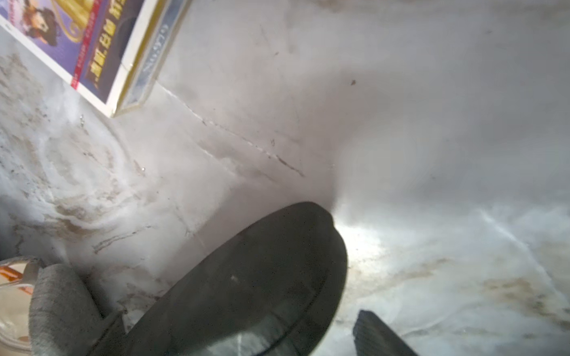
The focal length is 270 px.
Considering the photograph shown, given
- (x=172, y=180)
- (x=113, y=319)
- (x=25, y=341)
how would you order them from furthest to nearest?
(x=25, y=341) → (x=172, y=180) → (x=113, y=319)

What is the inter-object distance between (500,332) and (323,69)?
126mm

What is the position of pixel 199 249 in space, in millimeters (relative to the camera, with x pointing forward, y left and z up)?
(140, 46, -35)

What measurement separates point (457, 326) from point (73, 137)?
7.81 inches

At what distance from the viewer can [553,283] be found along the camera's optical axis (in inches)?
4.66

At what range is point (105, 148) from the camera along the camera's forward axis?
0.123 metres

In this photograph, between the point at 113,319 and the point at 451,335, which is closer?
the point at 113,319

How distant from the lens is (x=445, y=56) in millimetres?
92

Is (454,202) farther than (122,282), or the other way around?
(122,282)

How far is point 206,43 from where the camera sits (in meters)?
0.098

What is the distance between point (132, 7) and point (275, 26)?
0.153 feet

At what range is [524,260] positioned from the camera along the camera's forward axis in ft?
0.381

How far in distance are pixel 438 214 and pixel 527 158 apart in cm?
3.0

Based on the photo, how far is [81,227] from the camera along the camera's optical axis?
5.88 inches

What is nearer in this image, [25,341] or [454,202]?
[454,202]

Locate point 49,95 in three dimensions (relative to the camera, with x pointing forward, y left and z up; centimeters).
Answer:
(11.6, 11.6, 3.8)

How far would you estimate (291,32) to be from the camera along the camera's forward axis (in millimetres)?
93

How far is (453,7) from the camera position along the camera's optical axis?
86 mm

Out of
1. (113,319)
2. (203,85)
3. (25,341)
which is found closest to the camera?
(113,319)

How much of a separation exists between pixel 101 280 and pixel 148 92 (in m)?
0.132

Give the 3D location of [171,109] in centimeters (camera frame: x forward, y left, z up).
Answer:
(11.0, 4.9, 2.7)

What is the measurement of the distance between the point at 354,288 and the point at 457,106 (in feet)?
0.269

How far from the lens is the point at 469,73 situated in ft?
0.305
